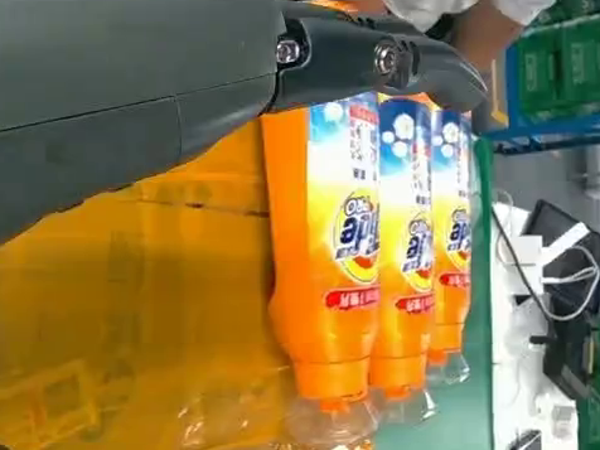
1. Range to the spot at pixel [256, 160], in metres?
0.38 metres
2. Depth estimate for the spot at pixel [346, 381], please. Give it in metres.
0.36 metres
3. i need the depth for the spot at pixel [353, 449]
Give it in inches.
18 inches
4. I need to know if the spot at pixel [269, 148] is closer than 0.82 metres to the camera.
yes
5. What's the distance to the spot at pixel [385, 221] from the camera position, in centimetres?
41 centimetres
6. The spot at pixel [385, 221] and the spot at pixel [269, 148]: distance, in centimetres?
11 centimetres
